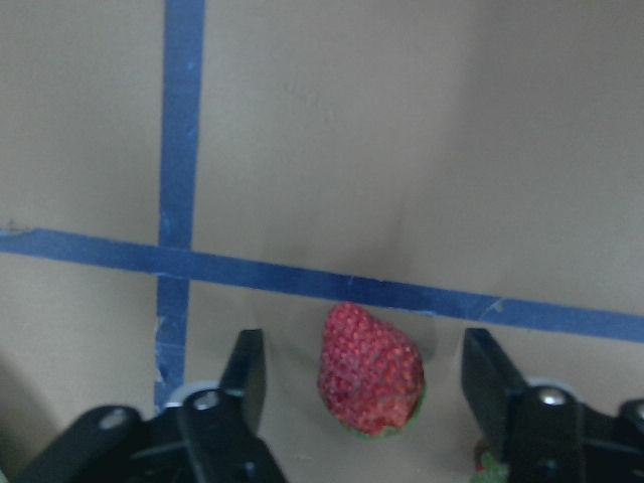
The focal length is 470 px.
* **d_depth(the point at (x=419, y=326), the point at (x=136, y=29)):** 1.3 inches
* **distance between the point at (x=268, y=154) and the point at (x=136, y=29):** 1.7 inches
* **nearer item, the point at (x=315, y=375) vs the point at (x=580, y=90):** the point at (x=580, y=90)
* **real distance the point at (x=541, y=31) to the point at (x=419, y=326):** 3.5 inches
